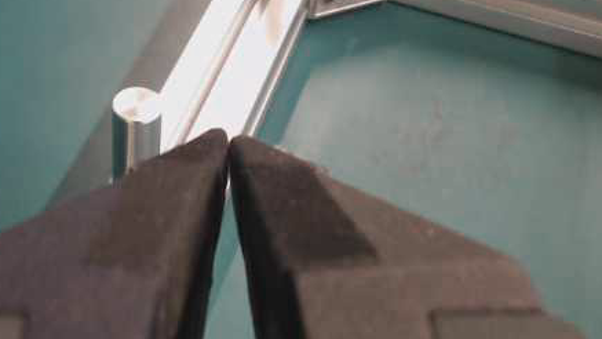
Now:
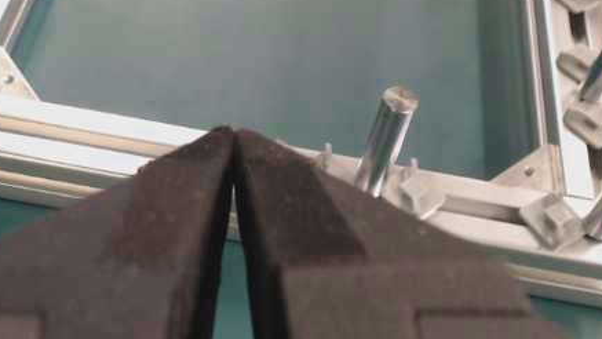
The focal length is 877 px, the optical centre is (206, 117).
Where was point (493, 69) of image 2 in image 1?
out of view
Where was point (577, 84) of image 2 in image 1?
out of view
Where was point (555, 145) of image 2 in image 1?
out of view
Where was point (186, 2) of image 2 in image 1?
out of view
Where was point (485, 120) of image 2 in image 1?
out of view
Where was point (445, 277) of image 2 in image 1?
on the gripper
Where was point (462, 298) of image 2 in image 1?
on the gripper
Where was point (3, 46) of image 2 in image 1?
out of view
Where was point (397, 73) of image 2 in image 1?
out of view
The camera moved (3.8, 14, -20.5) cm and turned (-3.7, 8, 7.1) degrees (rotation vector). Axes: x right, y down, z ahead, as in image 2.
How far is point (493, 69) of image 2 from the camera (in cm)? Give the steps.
Same point in image 1: out of view, so can't triangulate
Estimated depth ≈ 42.3 cm
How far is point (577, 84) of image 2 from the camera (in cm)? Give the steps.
Same point in image 1: out of view, so can't triangulate
Estimated depth ≈ 38.7 cm
